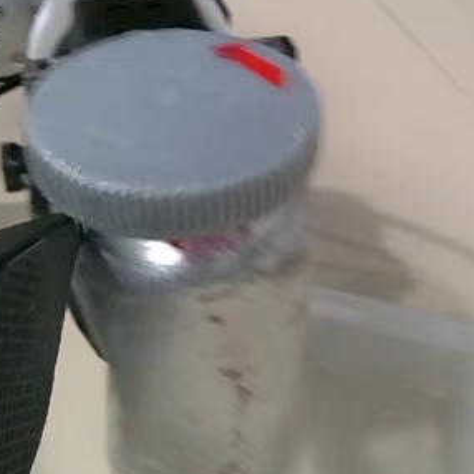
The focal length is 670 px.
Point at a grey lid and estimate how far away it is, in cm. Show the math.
Position in the image: (158, 138)
Edges: (25, 134), (317, 134)
Size in pixels = 317 − 25 = 292 px
True size ≈ 4.4 cm
Distance = focal length × true size / size in pixels = 670 × 4.4 / 292 = 10.1 cm
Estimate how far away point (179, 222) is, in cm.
9.0
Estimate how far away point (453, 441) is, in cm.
27.9
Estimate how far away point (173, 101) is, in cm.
10.7
